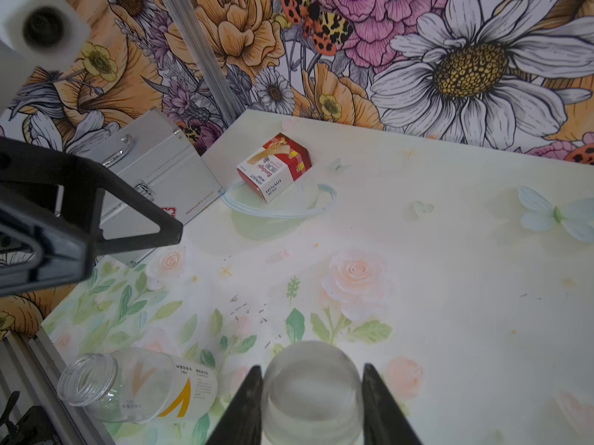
Could you estimate how far pixel x=502, y=333 is from the camera?
1) 30 cm
2) 20 cm
1
Which sits further from the lens, pixel x=482, y=167 or pixel x=565, y=364?
1) pixel x=482, y=167
2) pixel x=565, y=364
1
Estimate how far pixel x=514, y=101 lies from pixel x=482, y=167 in the physical scene.
1) 4 cm
2) 10 cm
3) 6 cm
4) 16 cm
2
distance from camera to pixel x=449, y=28?
1) 38 cm
2) 8 cm
3) 17 cm
1
Say whether pixel x=293, y=143 sits closer to the lens than pixel x=386, y=240 does.
1) No
2) Yes
1
Can you tell how far pixel x=514, y=101 is from the camera?
1) 80 cm
2) 19 cm
3) 39 cm
4) 10 cm
3
